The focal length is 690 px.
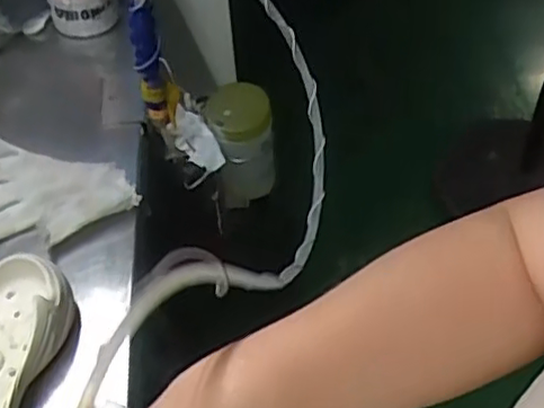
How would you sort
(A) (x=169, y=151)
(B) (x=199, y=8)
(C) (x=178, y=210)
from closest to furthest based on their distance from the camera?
(A) (x=169, y=151), (C) (x=178, y=210), (B) (x=199, y=8)

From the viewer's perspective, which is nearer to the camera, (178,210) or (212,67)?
(178,210)

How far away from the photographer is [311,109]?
550mm

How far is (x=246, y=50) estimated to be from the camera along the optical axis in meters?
1.13

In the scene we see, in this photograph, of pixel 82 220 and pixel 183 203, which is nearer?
pixel 82 220

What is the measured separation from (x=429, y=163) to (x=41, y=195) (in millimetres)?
1262

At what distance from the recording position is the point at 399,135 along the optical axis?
1699 millimetres

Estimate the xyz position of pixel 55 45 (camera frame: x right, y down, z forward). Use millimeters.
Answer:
(-276, -202, 886)

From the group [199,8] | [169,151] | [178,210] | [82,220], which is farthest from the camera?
[199,8]

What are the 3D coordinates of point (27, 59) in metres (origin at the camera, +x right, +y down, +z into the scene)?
(-0.306, -0.181, 0.869)

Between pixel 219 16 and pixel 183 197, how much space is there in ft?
1.27

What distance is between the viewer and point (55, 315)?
1.818 ft

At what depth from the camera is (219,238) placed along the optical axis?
3.099 ft

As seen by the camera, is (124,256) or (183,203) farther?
(183,203)

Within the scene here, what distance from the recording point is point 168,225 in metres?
0.91

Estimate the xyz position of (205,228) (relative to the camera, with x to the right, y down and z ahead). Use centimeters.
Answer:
(-8.8, 3.2, 92.1)

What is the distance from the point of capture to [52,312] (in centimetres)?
55.2

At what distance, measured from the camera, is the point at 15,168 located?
2.257ft

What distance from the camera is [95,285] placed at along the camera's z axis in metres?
0.62

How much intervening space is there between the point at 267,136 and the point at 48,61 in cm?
30.2

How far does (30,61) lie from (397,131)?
1017 mm

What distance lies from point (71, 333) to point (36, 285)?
0.05 m

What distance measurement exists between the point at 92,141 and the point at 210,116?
156 millimetres
